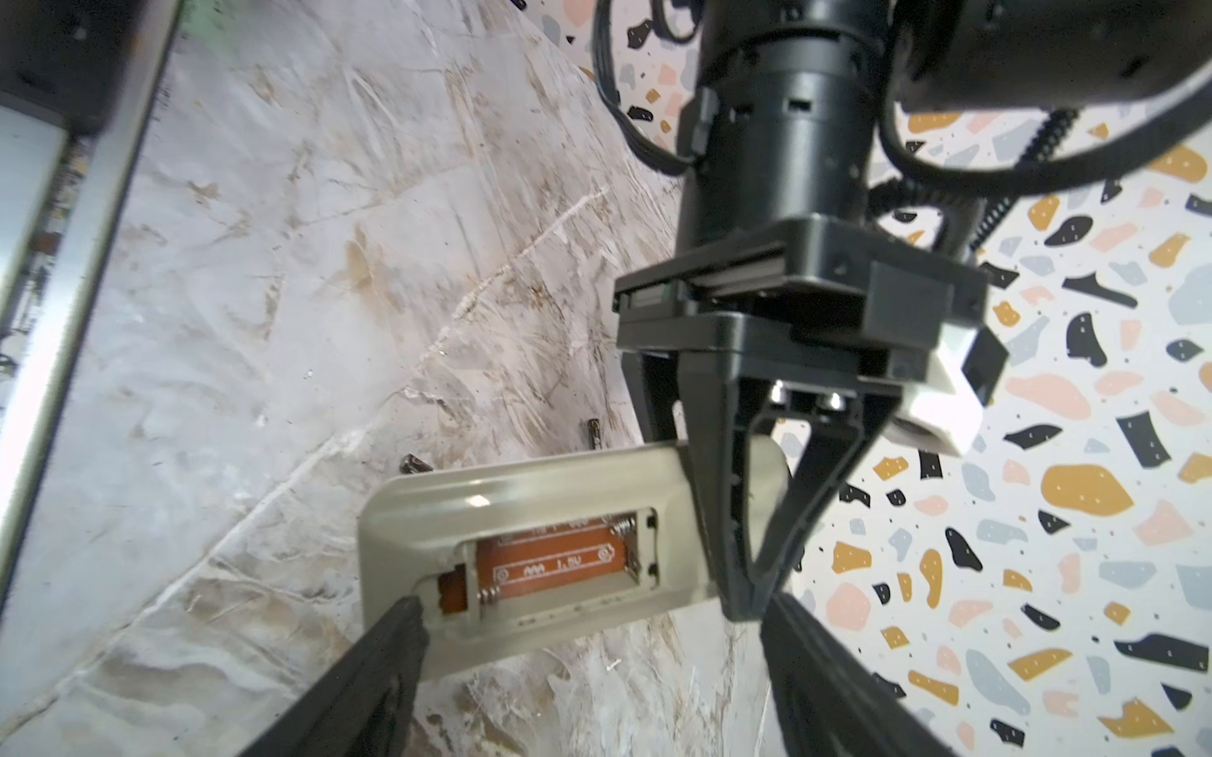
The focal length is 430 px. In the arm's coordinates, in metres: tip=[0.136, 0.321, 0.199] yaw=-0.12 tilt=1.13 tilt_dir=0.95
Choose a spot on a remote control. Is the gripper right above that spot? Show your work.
Remote control: at (524, 499)
Going straight down, the gripper lands at: (525, 614)
Gap right in the picture ~ -0.010 m
Gap up in the picture ~ 0.024 m
Picture right, in the arm's axes = (cos(yaw), sin(yaw)) = (cos(-0.12), sin(-0.12)) = (0.993, -0.120)
Picture up, in the arm's axes = (-sin(yaw), cos(yaw)) = (0.120, 0.993)
Move = gap right * picture right + gap up * picture up = -0.010 * (0.993, -0.120) + 0.024 * (0.120, 0.993) = (-0.007, 0.025) m
New position = tip + move = (0.136, 0.321) + (-0.007, 0.025) = (0.129, 0.346) m
Distance to move = sqrt((-0.007)**2 + 0.025**2) = 0.026 m
Lined up (within 0.02 m)? 0.026 >= 0.02, so no
